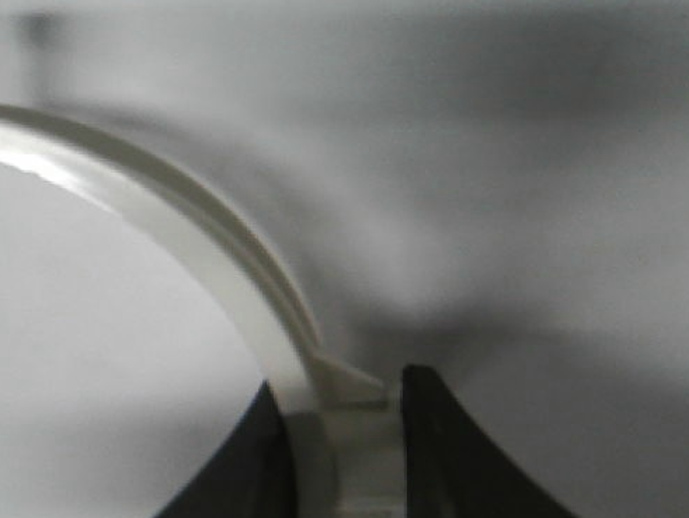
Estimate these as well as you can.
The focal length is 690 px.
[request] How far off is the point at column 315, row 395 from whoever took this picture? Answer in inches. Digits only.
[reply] 4.0
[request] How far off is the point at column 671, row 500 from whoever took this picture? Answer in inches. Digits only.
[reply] 5.3
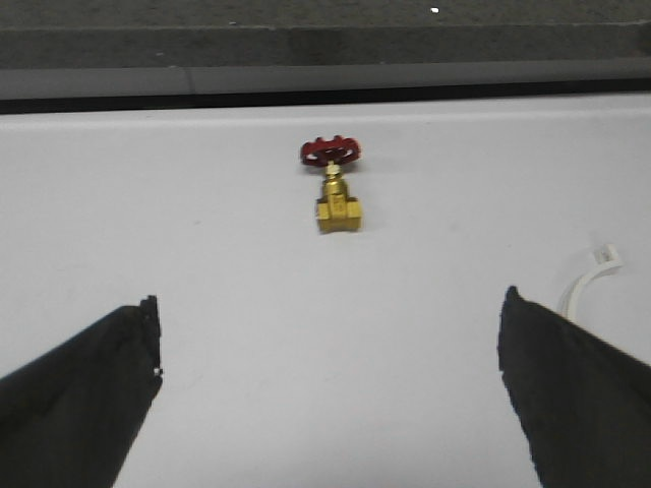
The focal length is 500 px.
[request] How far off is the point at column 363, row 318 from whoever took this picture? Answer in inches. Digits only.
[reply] 15.0
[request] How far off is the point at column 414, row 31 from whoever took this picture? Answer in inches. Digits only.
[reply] 15.5
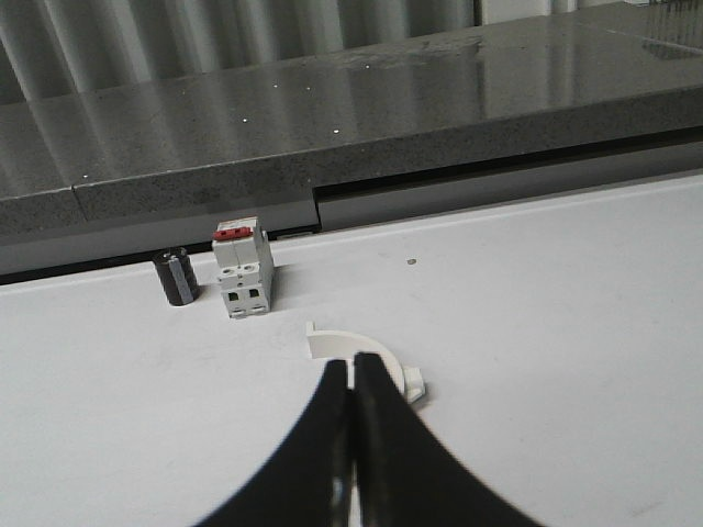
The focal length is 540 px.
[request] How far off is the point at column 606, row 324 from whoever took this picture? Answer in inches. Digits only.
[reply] 15.2
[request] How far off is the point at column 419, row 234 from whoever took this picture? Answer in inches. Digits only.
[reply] 21.6
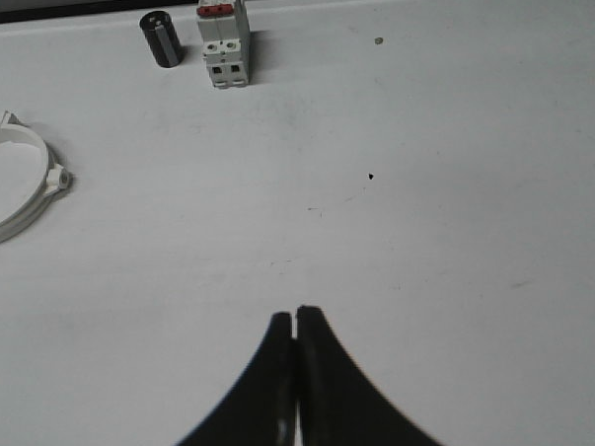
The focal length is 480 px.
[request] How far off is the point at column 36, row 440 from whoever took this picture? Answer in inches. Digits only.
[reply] 12.6
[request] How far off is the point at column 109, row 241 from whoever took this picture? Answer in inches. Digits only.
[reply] 15.6
